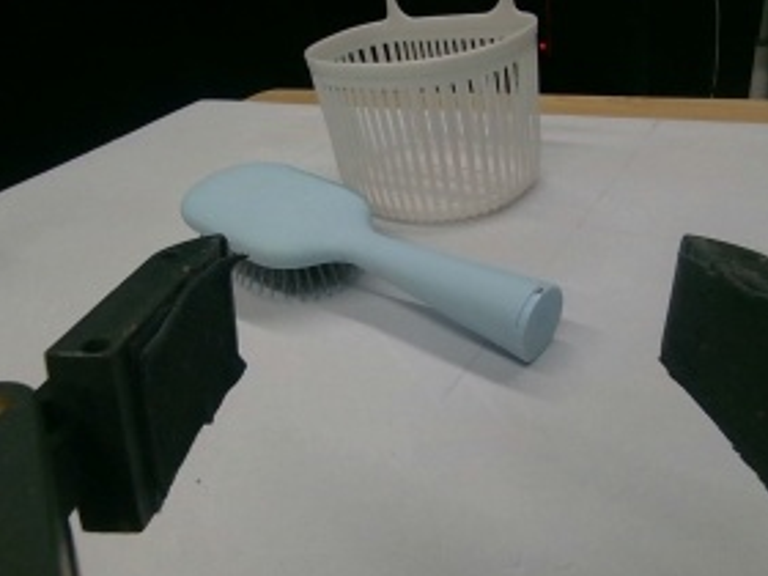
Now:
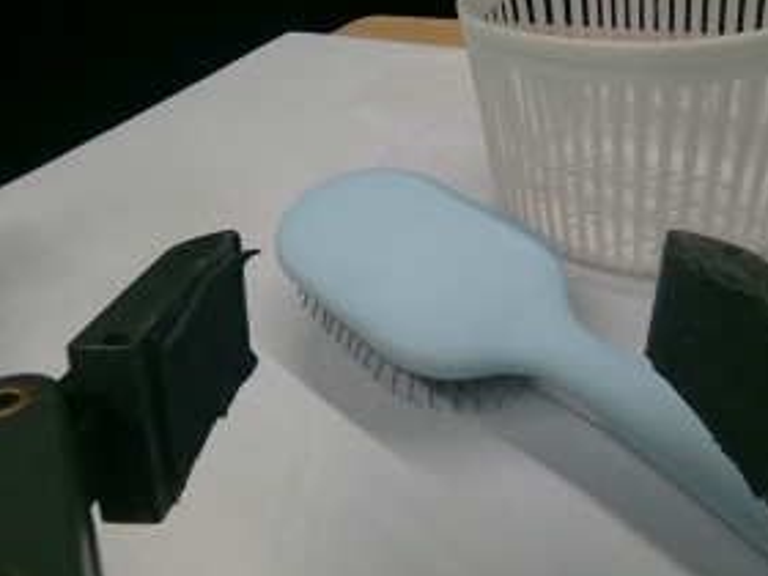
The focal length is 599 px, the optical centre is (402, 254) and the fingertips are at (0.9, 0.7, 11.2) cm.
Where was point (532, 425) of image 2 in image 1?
[353, 303]
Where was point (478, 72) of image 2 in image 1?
[322, 95]
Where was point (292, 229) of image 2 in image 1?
[193, 198]
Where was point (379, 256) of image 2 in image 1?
[251, 206]
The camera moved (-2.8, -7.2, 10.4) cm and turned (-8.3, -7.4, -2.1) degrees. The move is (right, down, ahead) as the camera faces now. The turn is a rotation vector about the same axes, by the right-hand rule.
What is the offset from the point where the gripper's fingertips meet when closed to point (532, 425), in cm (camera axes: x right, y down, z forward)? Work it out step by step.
Same point in image 1: (353, 303)
Lens distortion: small
Corrected for the turn = (353, 303) rotated by (8.3, 7.4, 2.1) degrees = (430, 216)
Disparity in y = 216 - 425 = -209 px
Pixels from centre = 216 - 254 = -38 px
Depth = (focal length × move down - pixels from centre × move ahead) / disparity = (599 × (-7.2) - (-38) × 10.4) / (-209) = (-4312.8 - (-395.2)) / (-209) = -3917.6 / (-209) = 18.7 cm
Right of the camera = (x - centre x) × depth / focal length = (532 - 402) × 18.7 / 599 = 4.1 cm
Down from the camera = (y - centre y) × depth / focal length = (425 - 254) × 18.7 / 599 = 5.3 cm
From the fingertips = (right, down, depth) - fingertips = (4.1, 5.3, 18.7) - (0.9, 0.7, 11.2) = (3.2, 4.6, 7.5) cm
Is that point where the fingertips would close? no
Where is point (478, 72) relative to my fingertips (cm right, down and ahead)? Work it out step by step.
Same point in image 1: (322, 95)
Lens distortion: small
Corrected for the turn = (322, 95) rotated by (8.3, 7.4, 2.1) degrees = (406, -2)
Disparity in y = -2 - 72 = -74 px
Pixels from centre = -2 - 254 = -256 px
Depth = (focal length × move down - pixels from centre × move ahead) / disparity = (599 × (-7.2) - (-256) × 10.4) / (-74) = (-4312.8 - (-2662.4)) / (-74) = -1650.4 / (-74) = 22.3 cm
Right of the camera = (x - centre x) × depth / focal length = (478 - 402) × 22.3 / 599 = 2.8 cm
Down from the camera = (y - centre y) × depth / focal length = (72 - 254) × 22.3 / 599 = -6.8 cm
From the fingertips = (right, down, depth) - fingertips = (2.8, -6.8, 22.3) - (0.9, 0.7, 11.2) = (1.9, -7.5, 11.1) cm
Is that point where the fingertips would close? no
